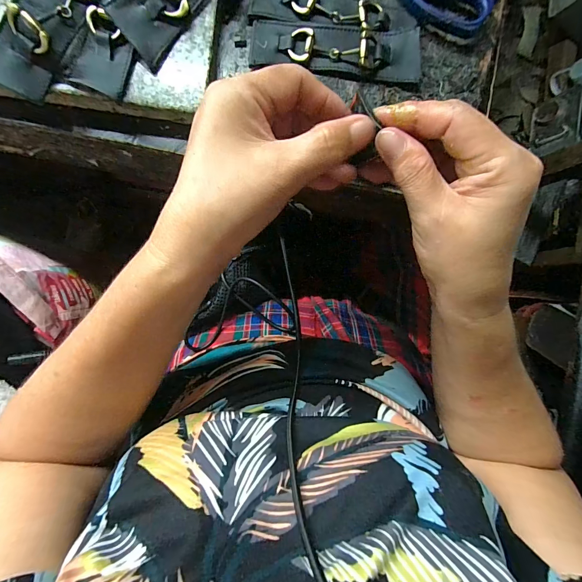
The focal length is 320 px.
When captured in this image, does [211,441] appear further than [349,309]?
No

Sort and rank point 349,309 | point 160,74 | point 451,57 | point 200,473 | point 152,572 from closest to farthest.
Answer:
point 152,572, point 200,473, point 160,74, point 451,57, point 349,309

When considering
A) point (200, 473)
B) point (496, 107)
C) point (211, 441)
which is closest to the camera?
point (200, 473)

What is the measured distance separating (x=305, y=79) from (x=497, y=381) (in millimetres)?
228

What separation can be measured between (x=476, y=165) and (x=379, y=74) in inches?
5.73

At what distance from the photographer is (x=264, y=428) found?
0.738ft

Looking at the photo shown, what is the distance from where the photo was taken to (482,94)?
263 millimetres

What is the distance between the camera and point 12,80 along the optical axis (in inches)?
8.46

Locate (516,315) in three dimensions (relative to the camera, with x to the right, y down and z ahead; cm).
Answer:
(53.6, 5.8, 75.8)

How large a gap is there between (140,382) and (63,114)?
0.678 ft

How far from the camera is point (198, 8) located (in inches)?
9.00

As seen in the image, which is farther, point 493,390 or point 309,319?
point 309,319

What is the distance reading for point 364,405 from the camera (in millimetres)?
260

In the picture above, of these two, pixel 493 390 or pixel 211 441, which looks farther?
pixel 493 390

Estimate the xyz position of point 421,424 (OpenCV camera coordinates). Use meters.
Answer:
(0.115, 0.117, 0.280)

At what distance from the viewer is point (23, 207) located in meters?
0.599

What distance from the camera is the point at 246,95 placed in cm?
15.0

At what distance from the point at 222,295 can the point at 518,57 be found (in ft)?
4.504

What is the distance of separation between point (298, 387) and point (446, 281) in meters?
0.138

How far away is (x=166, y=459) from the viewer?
7.63 inches

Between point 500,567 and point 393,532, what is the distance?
49 mm

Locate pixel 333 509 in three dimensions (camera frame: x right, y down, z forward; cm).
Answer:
(2.4, 12.4, 18.2)

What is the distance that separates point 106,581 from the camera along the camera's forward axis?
0.477ft
